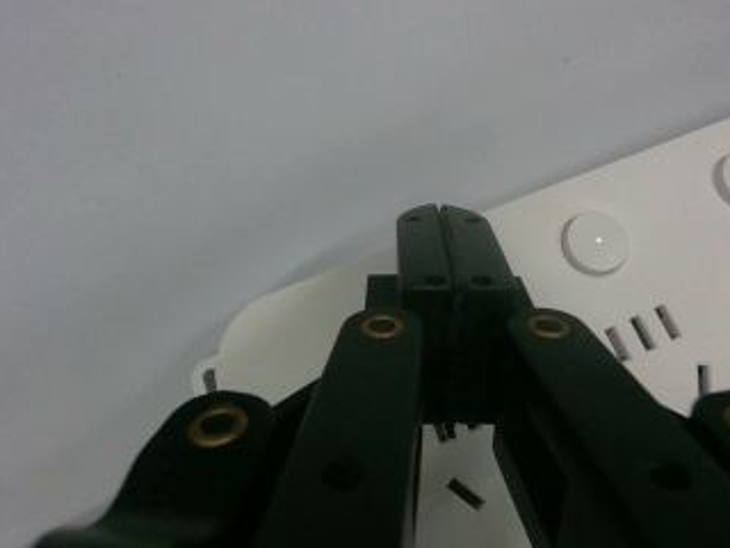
Can you measure the round button at pixel (596, 243) to the surface at (110, 391)? Tell me briefly.
Somewhere around 0.131 m.
Can you measure the surface at (505, 227) to the surface at (411, 432)? Tell me briefly.
Somewhere around 0.071 m.
Can you measure the surface at (441, 368) to the surface at (245, 172)? Tell me briefly.
Somewhere around 0.100 m.
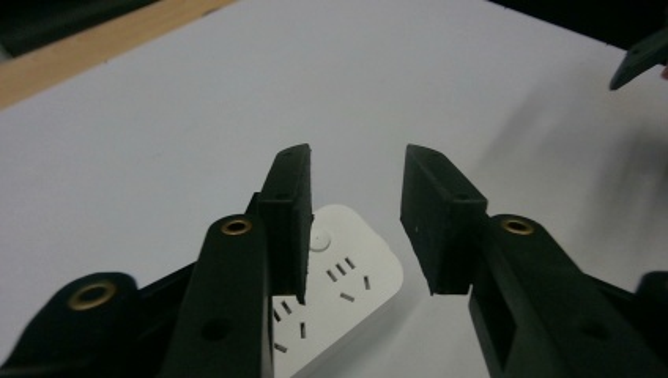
Can you measure the surface at (22, 254) to the power strip at pixel (339, 290)? Tell me briefly.
Somewhere around 0.211 m.
Can you measure the surface at (363, 40) to the surface at (465, 52)? Tell me briefly.
Somewhere around 0.118 m.
Can you measure the surface at (202, 100) to the surface at (517, 175)? Tell me briefly.
Somewhere around 0.288 m.
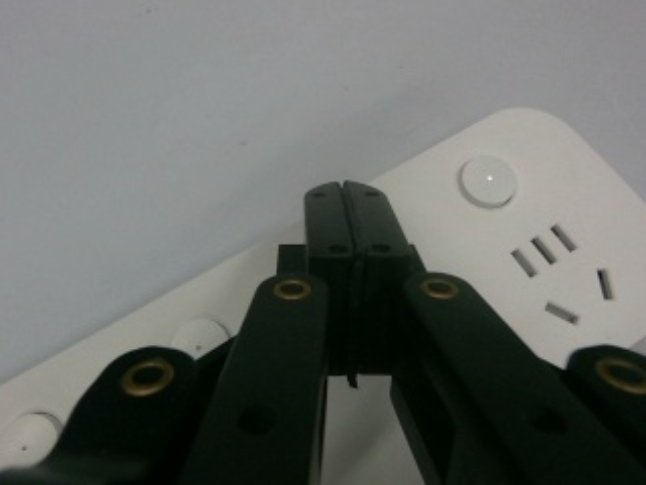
Can you measure the surface at (202, 328) to the round switch button at pixel (487, 180)? Tell me briefly.
Somewhere around 0.083 m.
Can you measure the surface at (527, 178) to the surface at (420, 89)? Tell me briefly.
Somewhere around 0.067 m.
Can you measure the surface at (596, 340) to the surface at (253, 102)? Tell me briefly.
Somewhere around 0.135 m.
